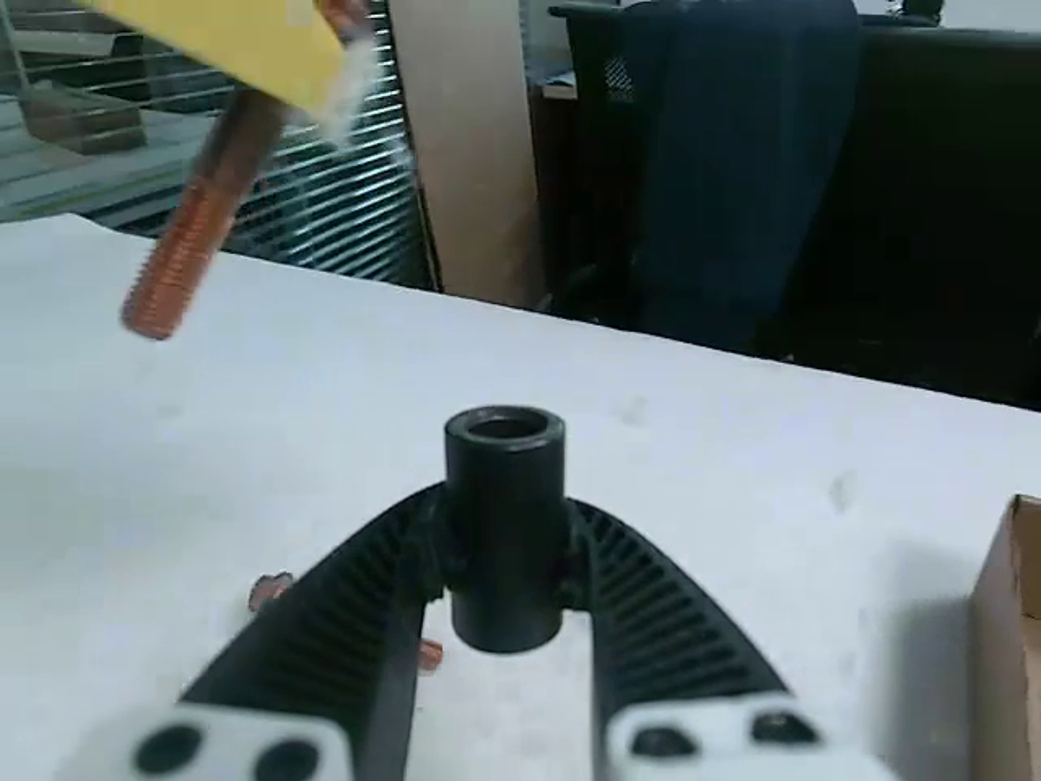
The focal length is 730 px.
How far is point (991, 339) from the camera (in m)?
0.561
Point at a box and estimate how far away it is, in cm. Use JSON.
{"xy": [1017, 651], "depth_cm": 20.6}
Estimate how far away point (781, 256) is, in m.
0.453
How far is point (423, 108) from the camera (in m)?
1.019
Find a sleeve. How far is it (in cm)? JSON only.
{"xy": [505, 487], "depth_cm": 11.6}
